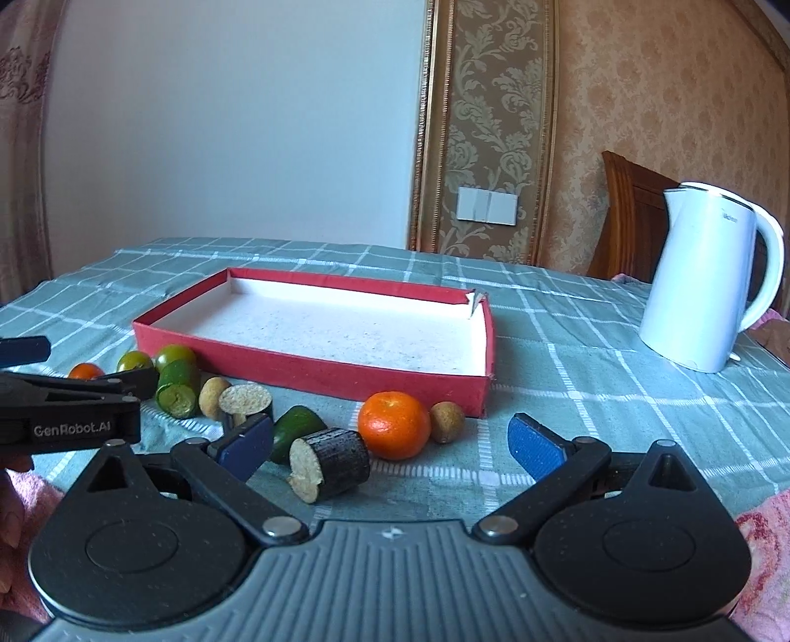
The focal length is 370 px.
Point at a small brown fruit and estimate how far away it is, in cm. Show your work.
Pixel: (448, 418)
Edges: (446, 401), (449, 442)
Size in the image = sqrt((449 - 446)^2 + (442 - 401)^2) = 41 px
Physical size: about 2.7 cm
Distance = focal length * physical size / size in the image = 370 * 2.7 / 41 = 24.4 cm
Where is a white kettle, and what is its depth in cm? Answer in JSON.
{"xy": [695, 315], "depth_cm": 34.2}
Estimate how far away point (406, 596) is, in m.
0.04
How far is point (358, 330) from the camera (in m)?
0.38
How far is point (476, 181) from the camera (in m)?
0.91
